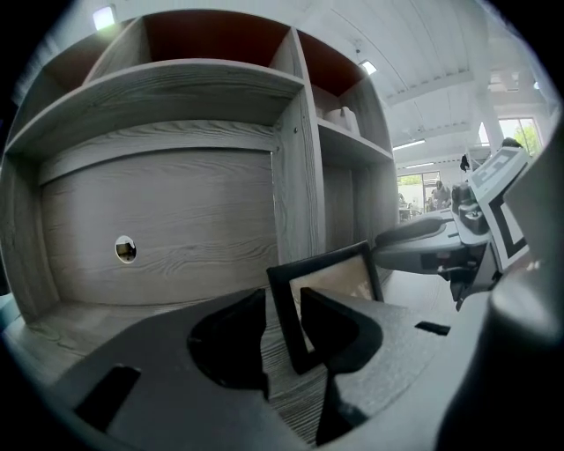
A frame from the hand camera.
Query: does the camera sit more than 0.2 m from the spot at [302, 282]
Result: no
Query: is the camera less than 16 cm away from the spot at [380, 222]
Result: no
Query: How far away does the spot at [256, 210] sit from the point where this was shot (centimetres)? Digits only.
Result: 25.3
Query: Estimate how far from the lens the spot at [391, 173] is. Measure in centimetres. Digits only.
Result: 25.4
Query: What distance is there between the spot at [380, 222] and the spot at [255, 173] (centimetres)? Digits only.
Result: 32.5
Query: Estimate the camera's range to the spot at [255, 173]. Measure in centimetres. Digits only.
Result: 24.5
